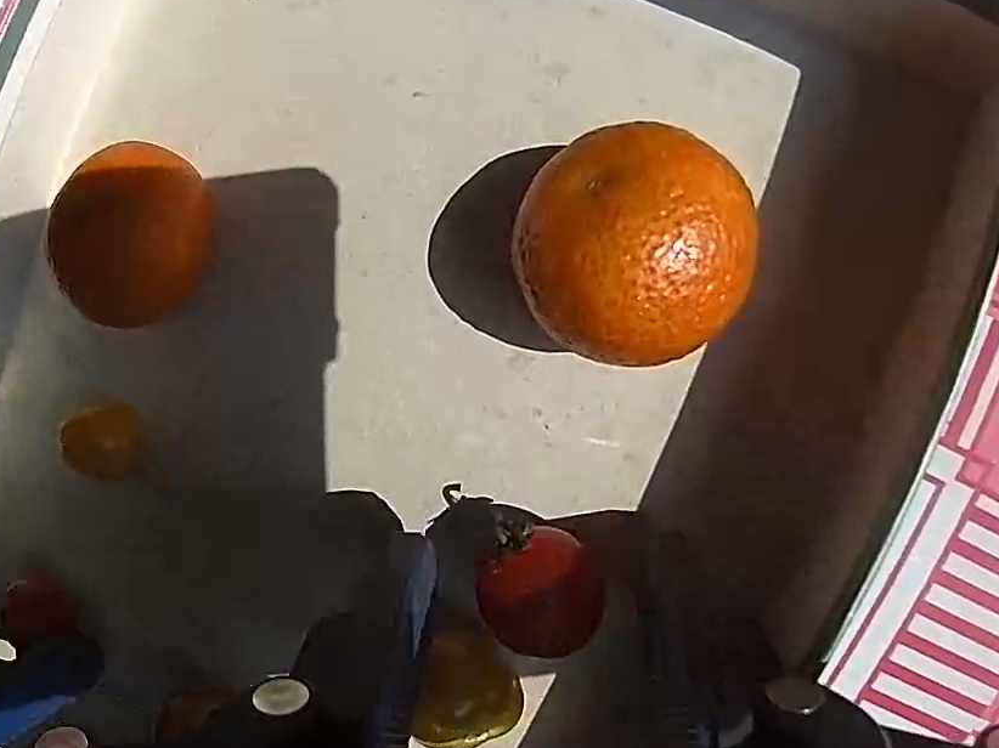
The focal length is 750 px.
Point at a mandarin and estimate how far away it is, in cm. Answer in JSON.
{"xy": [636, 237], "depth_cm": 9.9}
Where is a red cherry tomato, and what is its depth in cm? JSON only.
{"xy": [541, 593], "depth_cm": 11.4}
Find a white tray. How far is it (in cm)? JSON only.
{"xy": [345, 17], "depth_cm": 14.9}
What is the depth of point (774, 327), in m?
0.12
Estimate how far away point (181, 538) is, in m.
0.16
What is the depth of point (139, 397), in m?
0.16
